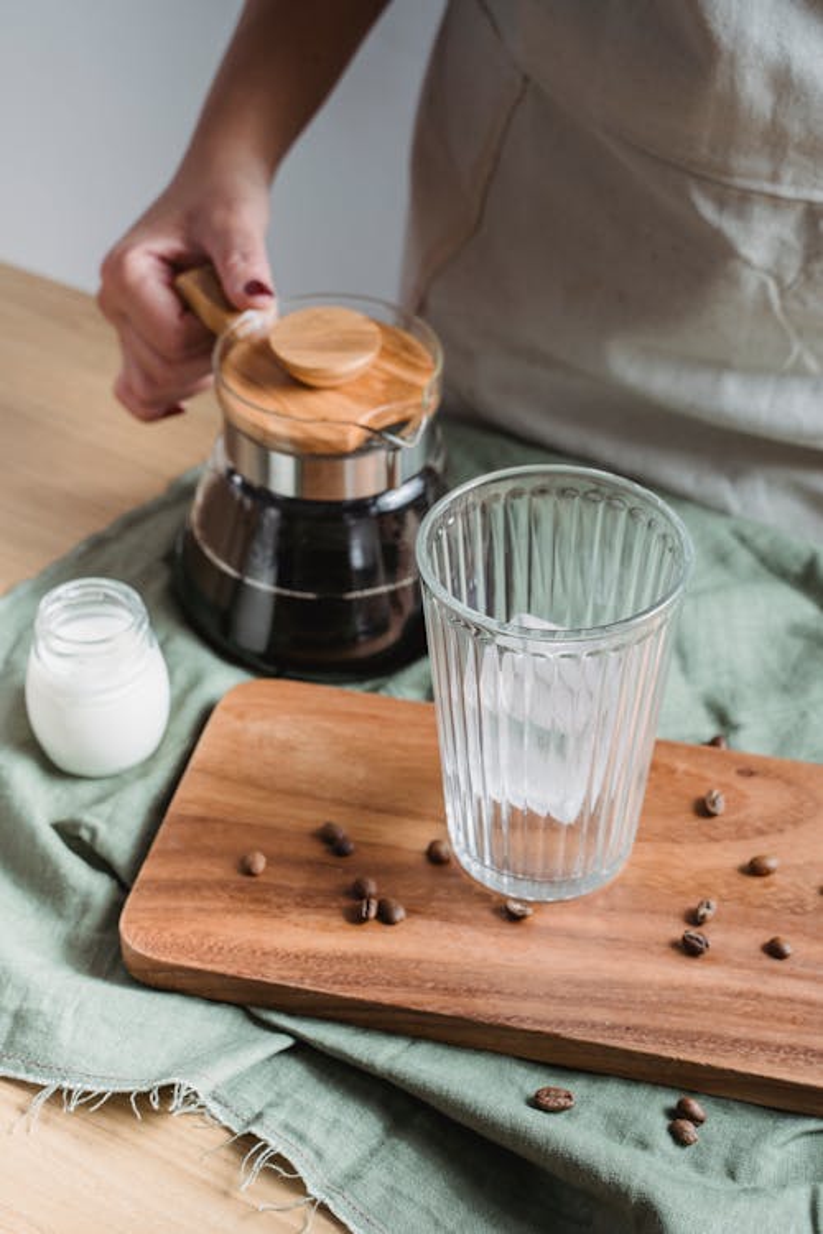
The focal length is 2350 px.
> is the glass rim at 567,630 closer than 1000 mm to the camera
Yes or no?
Yes.
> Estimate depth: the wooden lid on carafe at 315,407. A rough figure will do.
84 cm.
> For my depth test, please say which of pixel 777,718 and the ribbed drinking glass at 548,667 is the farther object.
Pixel 777,718.
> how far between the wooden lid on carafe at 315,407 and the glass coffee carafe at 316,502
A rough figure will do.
4 cm.
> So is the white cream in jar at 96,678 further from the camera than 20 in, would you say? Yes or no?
Yes.
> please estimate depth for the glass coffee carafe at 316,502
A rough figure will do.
85 cm.
